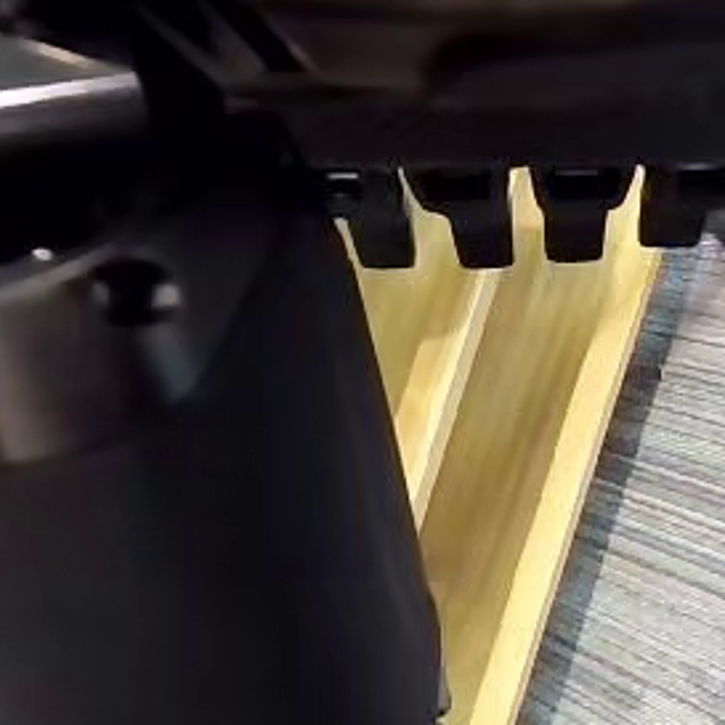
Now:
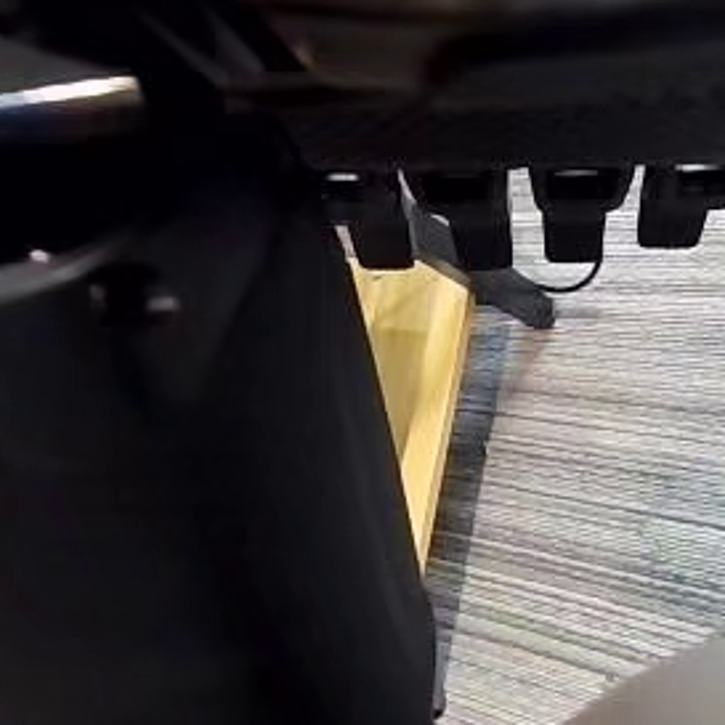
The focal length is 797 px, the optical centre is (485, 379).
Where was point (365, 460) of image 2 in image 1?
on the gripper
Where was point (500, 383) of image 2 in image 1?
[685, 305]
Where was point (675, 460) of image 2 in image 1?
out of view
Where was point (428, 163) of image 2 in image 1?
on the gripper
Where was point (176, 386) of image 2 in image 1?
on the gripper
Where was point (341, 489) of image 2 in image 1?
on the gripper
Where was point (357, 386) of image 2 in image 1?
on the gripper
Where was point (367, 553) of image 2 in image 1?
on the gripper
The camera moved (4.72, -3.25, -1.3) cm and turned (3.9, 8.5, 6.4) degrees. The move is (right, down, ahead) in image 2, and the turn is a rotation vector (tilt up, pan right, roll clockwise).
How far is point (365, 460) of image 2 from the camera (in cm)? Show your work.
Match in image 1: it moves with the camera, so can't triangulate
Estimated depth ≈ 6.2 cm
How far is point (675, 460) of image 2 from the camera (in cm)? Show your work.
Match in image 1: out of view, so can't triangulate
Estimated depth ≈ 61.4 cm
